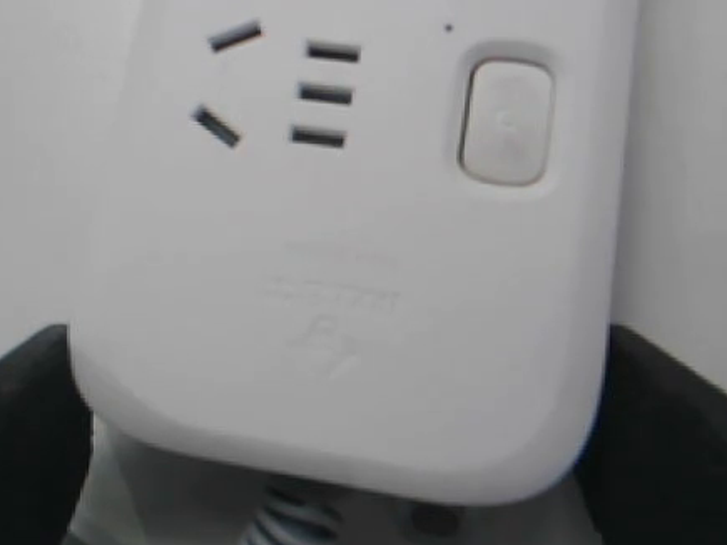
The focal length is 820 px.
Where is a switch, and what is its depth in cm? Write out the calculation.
Pixel: (510, 96)
Opposite edges: (500, 182), (515, 63)
Apparent span = √((515 − 500)² + (182 − 63)²) = 120 px
Physical span ≈ 1.6 cm
Distance from the camera = focal length × physical span ÷ apparent span = 820 × 1.6 ÷ 120 = 10.9 cm
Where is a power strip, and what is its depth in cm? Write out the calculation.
Pixel: (351, 269)
Opposite edges: (117, 128), (619, 176)
Apparent span = √((619 − 117)² + (176 − 128)²) = 504 px
Physical span ≈ 6.3 cm
Distance from the camera = focal length × physical span ÷ apparent span = 820 × 6.3 ÷ 504 = 10.2 cm
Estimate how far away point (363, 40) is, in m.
0.105
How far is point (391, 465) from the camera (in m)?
0.092
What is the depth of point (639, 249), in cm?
13.4
